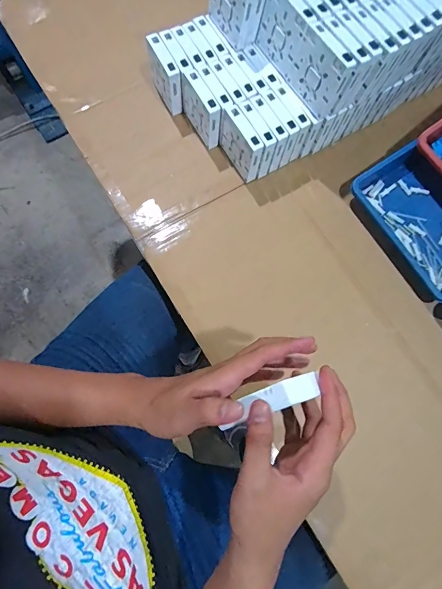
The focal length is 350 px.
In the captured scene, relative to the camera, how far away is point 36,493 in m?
0.274

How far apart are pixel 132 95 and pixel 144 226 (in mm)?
263

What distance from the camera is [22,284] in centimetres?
128.7

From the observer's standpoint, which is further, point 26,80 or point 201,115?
point 26,80

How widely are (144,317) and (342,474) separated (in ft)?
1.209

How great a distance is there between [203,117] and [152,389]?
0.445 m

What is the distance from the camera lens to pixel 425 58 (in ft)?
1.770

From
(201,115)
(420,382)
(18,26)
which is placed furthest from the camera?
(18,26)

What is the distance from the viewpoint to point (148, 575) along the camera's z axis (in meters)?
0.323

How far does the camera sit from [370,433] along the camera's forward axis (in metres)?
0.497

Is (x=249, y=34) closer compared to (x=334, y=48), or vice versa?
(x=334, y=48)

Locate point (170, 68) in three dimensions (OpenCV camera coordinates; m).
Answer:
(-0.079, -0.356, 0.548)

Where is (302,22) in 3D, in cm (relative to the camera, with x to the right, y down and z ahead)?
(11.2, -37.1, 47.5)

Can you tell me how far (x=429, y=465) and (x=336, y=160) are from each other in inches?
19.62

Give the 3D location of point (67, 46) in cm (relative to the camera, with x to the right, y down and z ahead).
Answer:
(-31.8, -51.3, 72.0)

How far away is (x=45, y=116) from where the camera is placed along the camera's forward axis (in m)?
1.434

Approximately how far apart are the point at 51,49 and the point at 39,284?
807mm

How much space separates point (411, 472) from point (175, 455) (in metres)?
0.321

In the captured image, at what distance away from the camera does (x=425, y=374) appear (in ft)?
1.653

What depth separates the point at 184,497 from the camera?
42.9 cm

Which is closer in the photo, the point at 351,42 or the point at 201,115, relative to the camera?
the point at 351,42

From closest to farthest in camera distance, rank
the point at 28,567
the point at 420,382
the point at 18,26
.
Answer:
the point at 28,567, the point at 420,382, the point at 18,26

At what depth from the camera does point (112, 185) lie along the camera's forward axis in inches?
23.25
